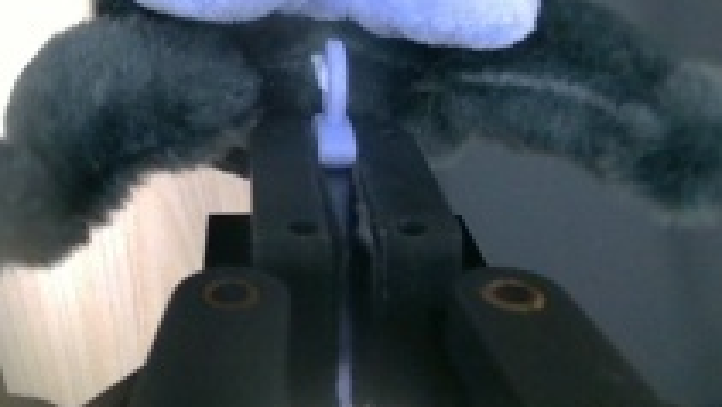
Not the pixel distance, the real one: how far is point 203,312 from point 412,121 in millimetres?
62 millimeters
Which lies at a shorter distance from the camera: point 638,312 or point 716,145?
Point 716,145
depth from camera for point 203,312
Measure in millimetres.
69 millimeters
how far is it point 183,227 to point 624,206
Measure in millimetres.
148 millimeters
Please report the distance between the lens and point 76,87. Measure in millimetres.
86 millimeters
Say whether point 624,206 is located less than 200 millimeters from the camera that shot this.
Nope
distance from camera to point 412,121 in millimetres?
122 millimeters
Report the point-to-point distance between point 638,312 and point 76,87. Measure in millimetres.
227 millimeters
